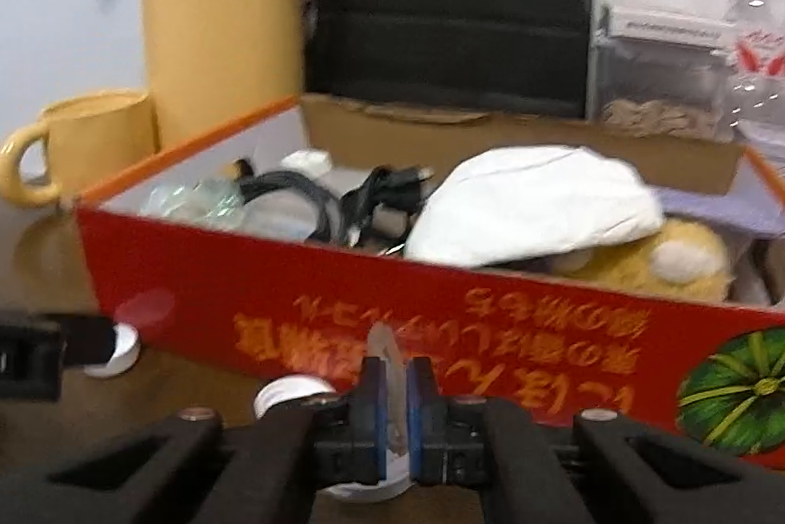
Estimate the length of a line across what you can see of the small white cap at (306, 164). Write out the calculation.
Physical size ≈ 3.1 cm
Opposite edges: (280, 164), (332, 164)
Size in pixels = 332 − 280 = 52 px
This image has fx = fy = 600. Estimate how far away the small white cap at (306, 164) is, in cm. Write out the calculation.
Distance = focal length × physical size ÷ size in pixels = 600 × 3.1 ÷ 52 = 35.8 cm
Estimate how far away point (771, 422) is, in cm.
17.1
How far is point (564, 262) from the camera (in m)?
0.249
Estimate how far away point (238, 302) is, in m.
0.224
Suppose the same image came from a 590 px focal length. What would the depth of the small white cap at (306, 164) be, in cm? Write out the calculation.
Distance = focal length × physical size ÷ size in pixels = 590 × 3.1 ÷ 52 = 35.2 cm
